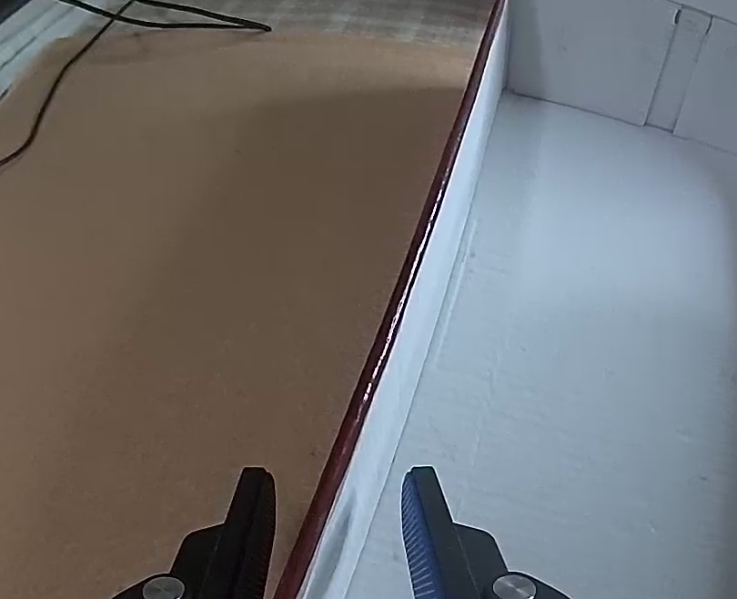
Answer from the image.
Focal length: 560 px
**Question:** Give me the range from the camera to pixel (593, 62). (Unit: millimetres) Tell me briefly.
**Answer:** The depth is 255 millimetres.

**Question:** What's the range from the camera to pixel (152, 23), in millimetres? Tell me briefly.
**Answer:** Looks like 369 millimetres.

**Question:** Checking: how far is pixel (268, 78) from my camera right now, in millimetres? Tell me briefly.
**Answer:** 306 millimetres, roughly.

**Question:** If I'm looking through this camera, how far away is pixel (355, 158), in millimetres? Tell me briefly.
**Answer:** Estimated at 260 millimetres.

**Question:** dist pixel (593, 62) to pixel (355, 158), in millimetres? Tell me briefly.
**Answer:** My estimate is 136 millimetres.

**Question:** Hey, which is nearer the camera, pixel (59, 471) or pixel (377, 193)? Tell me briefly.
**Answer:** It looks like pixel (59, 471) is nearer.

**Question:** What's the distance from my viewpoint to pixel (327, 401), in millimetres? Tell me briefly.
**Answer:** 190 millimetres.

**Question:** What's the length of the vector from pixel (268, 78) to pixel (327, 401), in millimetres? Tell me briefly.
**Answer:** Estimated: 206 millimetres.

